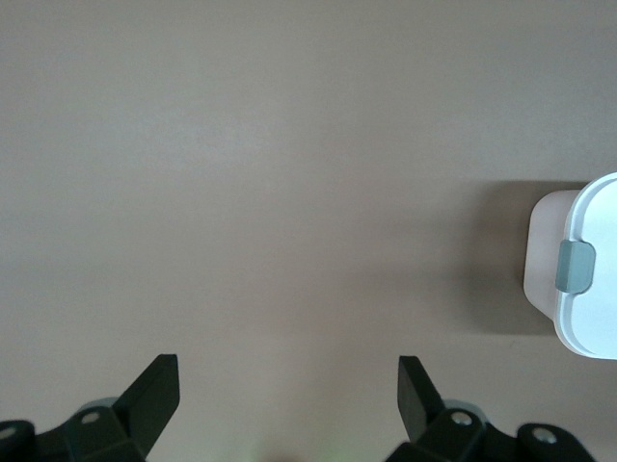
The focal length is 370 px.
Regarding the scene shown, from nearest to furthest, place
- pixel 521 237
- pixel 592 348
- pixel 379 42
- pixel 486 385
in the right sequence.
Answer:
pixel 592 348 < pixel 379 42 < pixel 521 237 < pixel 486 385

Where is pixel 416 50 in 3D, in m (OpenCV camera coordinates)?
(0.161, -0.283, 0.568)

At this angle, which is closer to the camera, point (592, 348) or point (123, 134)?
point (592, 348)

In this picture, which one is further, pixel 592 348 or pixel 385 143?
pixel 385 143

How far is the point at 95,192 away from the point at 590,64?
806 mm

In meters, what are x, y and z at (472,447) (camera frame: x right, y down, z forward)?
(0.041, 0.053, 0.093)

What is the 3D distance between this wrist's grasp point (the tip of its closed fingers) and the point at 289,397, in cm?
55.2

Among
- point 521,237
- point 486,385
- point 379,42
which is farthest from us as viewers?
point 486,385

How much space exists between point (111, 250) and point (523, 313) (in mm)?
709

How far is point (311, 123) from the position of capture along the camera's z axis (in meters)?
0.59

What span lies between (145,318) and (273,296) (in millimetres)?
230

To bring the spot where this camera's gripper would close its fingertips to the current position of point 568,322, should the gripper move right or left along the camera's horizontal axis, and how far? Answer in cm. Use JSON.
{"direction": "right", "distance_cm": 33.8}

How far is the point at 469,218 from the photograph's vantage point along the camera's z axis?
0.60 m

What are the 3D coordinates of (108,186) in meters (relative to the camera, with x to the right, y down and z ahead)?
(-0.337, -0.081, 0.616)

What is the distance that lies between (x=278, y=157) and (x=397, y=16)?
0.28 metres

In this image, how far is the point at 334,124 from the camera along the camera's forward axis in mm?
590

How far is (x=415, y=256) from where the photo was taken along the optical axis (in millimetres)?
619

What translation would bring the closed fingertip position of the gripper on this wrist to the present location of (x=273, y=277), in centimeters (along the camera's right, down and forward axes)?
(-5.4, 1.0, 46.8)

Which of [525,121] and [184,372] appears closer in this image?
[525,121]

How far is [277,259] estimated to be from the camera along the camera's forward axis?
0.63 m

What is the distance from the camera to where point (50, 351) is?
2.188 feet

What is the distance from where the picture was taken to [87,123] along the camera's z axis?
601mm

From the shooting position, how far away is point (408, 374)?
5.24 inches

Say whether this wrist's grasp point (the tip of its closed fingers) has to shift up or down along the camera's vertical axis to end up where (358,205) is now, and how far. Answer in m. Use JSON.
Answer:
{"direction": "up", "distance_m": 0.110}

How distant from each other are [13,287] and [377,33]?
0.74 metres

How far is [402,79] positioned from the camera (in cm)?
57.5

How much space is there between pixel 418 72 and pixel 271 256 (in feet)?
1.22
